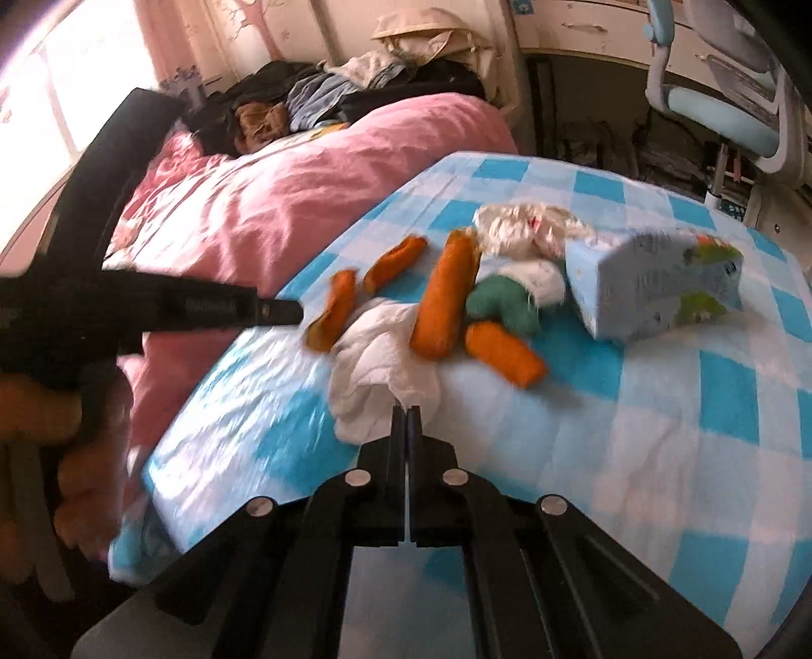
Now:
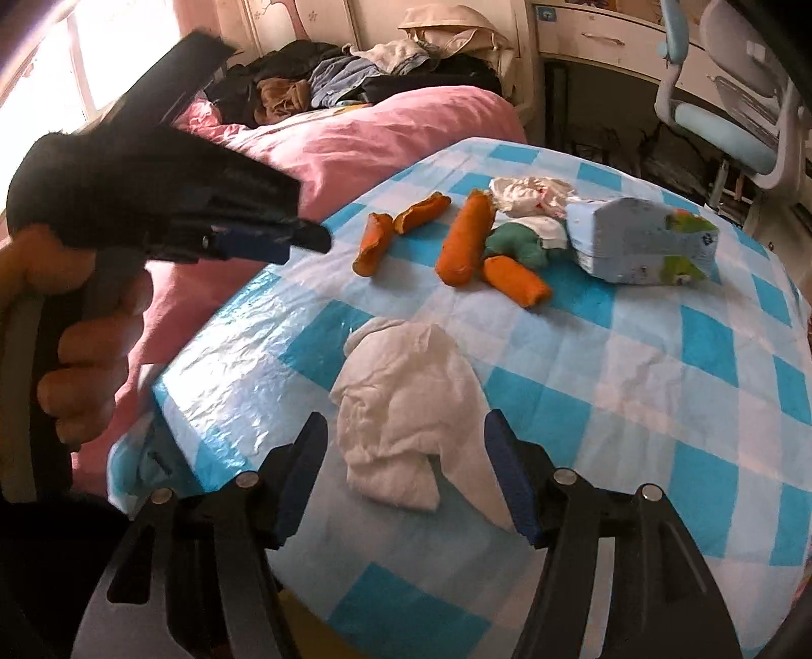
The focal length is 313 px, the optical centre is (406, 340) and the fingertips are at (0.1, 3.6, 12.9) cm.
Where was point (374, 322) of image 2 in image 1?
[343, 417]
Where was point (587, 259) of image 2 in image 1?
[590, 320]
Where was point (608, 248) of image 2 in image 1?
[616, 303]
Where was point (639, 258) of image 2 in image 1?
[653, 305]
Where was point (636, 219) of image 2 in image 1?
[650, 261]
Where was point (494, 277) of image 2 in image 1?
[478, 350]
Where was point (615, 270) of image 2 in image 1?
[624, 326]
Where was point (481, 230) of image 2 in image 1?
[461, 288]
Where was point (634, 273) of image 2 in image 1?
[647, 324]
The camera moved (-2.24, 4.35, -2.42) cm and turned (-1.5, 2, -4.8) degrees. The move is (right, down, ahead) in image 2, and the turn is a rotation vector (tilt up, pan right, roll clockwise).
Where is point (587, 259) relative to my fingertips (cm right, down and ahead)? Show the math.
Same point in image 1: (590, 320)
Lens distortion: too large to triangulate
Depth ≈ 17.0 cm
Right of the camera ≈ 11.5 cm
Down from the camera ≈ -5.1 cm
From the fingertips = (right, down, depth) - fingertips = (11.5, -5.1, 17.0) - (0.1, 3.6, 12.9) = (11.4, -8.7, 4.1) cm
Is that point where the fingertips would close? no
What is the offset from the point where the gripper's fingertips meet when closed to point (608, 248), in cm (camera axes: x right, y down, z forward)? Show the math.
Same point in image 1: (616, 303)
Lens distortion: too large to triangulate
Depth ≈ 16.2 cm
Right of the camera ≈ 12.8 cm
Down from the camera ≈ -5.8 cm
From the fingertips = (right, down, depth) - fingertips = (12.8, -5.8, 16.2) - (0.1, 3.6, 12.9) = (12.7, -9.4, 3.3) cm
Is that point where the fingertips would close? no
